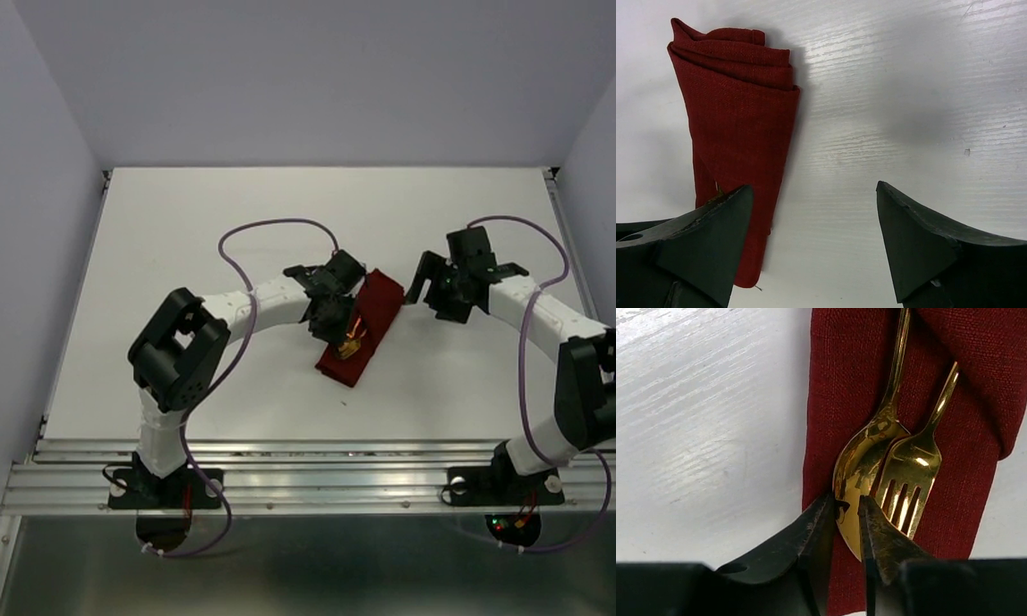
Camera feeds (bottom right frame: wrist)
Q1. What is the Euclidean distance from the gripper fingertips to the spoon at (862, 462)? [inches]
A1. 0.8 in.

